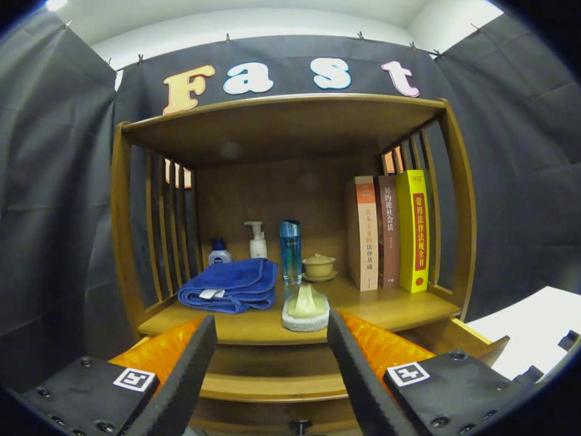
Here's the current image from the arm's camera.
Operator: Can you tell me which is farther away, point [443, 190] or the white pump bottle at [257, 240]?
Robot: Point [443, 190].
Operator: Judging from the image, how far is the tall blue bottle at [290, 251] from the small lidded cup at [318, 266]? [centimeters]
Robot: Around 8.6 centimeters.
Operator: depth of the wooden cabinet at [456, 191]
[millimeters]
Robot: Around 330 millimeters.
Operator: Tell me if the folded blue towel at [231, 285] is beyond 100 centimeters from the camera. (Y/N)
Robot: N.
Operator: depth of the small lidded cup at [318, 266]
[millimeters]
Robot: Around 585 millimeters.
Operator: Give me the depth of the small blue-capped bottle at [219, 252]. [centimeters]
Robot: Around 62.8 centimeters.
